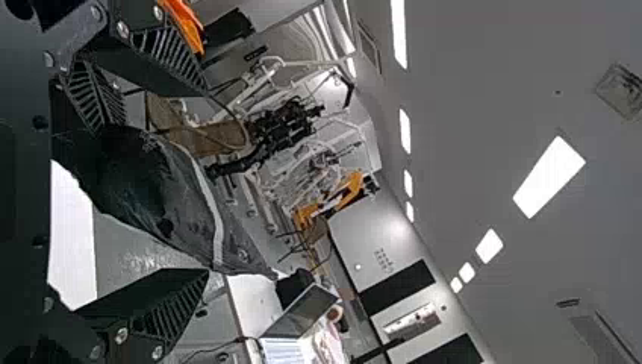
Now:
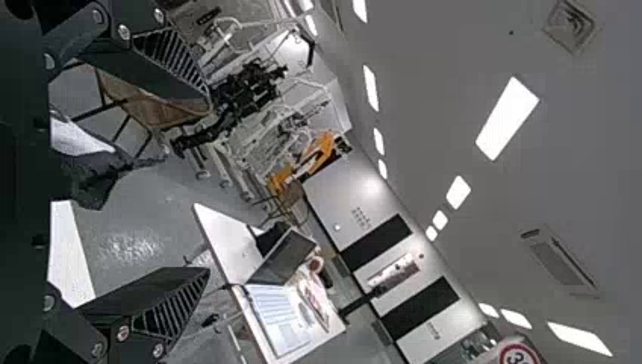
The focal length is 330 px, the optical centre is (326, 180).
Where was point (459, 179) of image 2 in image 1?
[491, 233]
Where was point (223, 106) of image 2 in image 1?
[258, 140]
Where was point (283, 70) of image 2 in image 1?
[321, 109]
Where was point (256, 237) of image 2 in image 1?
[277, 281]
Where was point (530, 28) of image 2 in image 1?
[579, 89]
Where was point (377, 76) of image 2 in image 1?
[412, 121]
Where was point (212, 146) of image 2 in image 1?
[243, 175]
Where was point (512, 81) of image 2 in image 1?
[557, 139]
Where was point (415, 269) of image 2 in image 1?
[436, 321]
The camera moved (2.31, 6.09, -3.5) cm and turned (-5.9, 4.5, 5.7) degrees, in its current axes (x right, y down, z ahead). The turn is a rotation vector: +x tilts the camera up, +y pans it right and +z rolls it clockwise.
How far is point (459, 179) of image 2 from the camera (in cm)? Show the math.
Same point in image 1: (491, 233)
Lens distortion: small
Without the rotation = (491, 233) rotated by (5.9, -4.5, -5.7) degrees = (461, 183)
Disparity in y = 183 - 179 = 4 px, too small to triangulate
Estimated depth ~ 484.0 cm
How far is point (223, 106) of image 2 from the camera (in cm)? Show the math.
Same point in image 1: (258, 140)
Lens distortion: small
Without the rotation = (258, 140) rotated by (5.9, -4.5, -5.7) degrees = (224, 112)
Disparity in y = 112 - 106 = 6 px, too small to triangulate
Estimated depth ~ 329.7 cm
